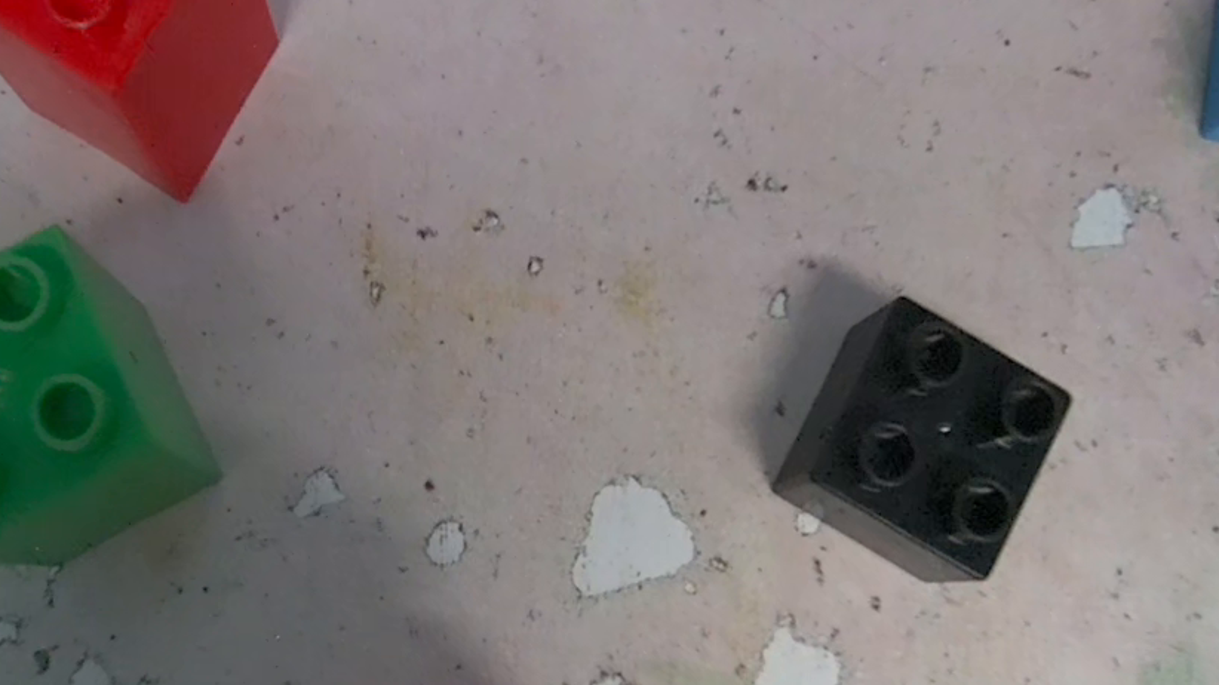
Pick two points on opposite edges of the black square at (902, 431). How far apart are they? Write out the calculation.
True span ~ 3.4 cm
Opposite edges: (822, 389), (1027, 497)
Span in pixels = sqrt((1027 - 822)**2 + (497 - 389)**2) = 232 px
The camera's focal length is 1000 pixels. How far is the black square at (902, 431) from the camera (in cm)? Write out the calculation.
Distance = focal length * true span / span in pixels = 1000 * 3.4 / 232 = 14.7 cm
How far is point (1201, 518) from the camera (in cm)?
17.4
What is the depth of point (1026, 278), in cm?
17.5
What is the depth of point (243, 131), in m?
0.17
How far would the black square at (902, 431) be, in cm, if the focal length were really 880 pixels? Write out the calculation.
Distance = focal length * true span / span in pixels = 880 * 3.4 / 232 = 12.9 cm
